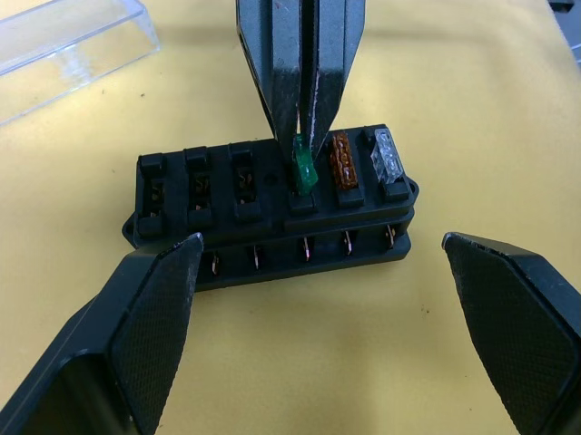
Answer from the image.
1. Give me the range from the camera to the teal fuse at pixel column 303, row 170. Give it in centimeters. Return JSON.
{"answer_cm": 10.8}
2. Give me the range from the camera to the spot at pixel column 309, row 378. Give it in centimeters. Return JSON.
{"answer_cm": 11.4}
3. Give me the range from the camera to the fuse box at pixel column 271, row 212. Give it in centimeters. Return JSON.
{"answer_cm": 11.3}
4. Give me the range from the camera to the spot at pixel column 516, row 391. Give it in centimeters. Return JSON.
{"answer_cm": 7.1}
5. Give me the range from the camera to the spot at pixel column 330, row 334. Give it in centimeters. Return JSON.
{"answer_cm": 12.1}
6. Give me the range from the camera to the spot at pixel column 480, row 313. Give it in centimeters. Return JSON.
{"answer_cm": 8.4}
